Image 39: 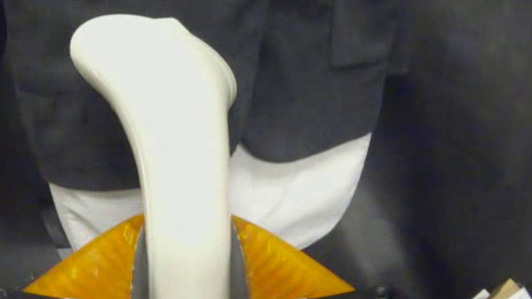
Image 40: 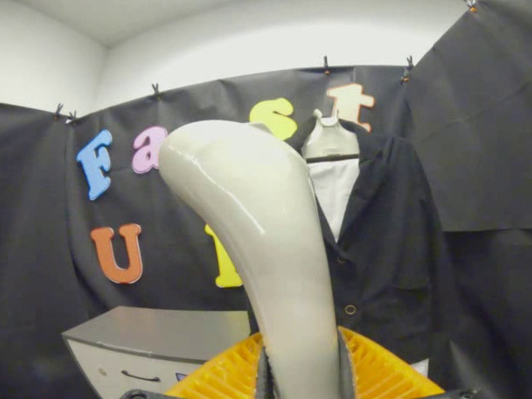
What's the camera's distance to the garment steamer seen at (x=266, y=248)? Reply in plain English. Looks like 4.4 inches.
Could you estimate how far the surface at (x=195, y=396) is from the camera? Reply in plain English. Somewhere near 2.8 inches.
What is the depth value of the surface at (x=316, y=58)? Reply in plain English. Around 34.0 inches.
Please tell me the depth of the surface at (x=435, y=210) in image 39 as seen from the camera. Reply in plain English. Close to 22.9 inches.
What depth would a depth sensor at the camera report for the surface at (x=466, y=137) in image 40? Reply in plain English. I'd say 18.6 inches.
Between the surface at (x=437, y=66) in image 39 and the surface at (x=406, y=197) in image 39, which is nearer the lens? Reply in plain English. The surface at (x=437, y=66) in image 39.
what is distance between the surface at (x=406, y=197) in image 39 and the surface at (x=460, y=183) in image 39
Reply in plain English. Somewhere around 5.4 inches.
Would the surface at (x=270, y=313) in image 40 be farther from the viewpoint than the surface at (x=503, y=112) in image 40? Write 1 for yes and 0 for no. 0
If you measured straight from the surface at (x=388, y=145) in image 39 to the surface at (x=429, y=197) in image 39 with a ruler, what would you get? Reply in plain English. I'd say 6.2 inches.
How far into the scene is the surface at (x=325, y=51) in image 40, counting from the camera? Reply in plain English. Roughly 33.8 inches.
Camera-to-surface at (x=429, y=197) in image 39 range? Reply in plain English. The camera is 23.3 inches from the surface at (x=429, y=197) in image 39.
